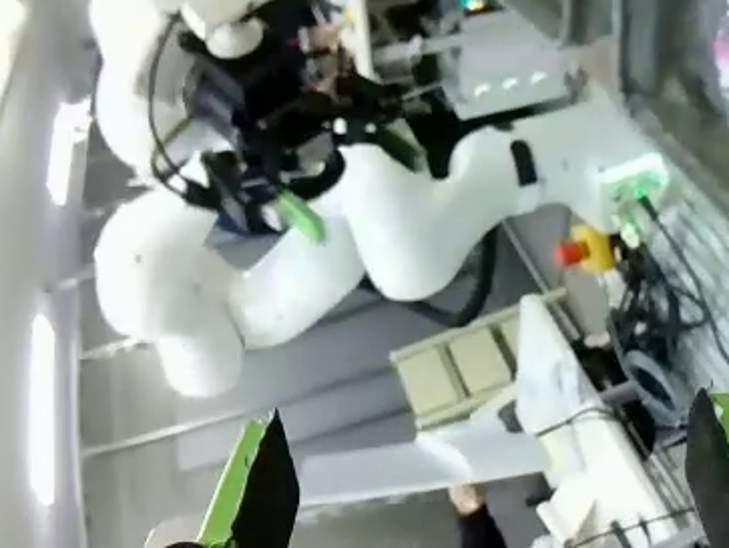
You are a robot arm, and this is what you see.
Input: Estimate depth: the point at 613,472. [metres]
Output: I'd estimate 1.062 metres.
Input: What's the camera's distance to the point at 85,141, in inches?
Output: The point at 85,141 sits about 201.3 inches away.
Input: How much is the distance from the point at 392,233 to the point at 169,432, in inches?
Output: Around 120.5 inches.
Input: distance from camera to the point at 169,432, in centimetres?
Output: 354.1 centimetres from the camera.
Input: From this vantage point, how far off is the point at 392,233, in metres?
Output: I'd say 0.775 metres.
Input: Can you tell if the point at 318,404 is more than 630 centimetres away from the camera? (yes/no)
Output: no
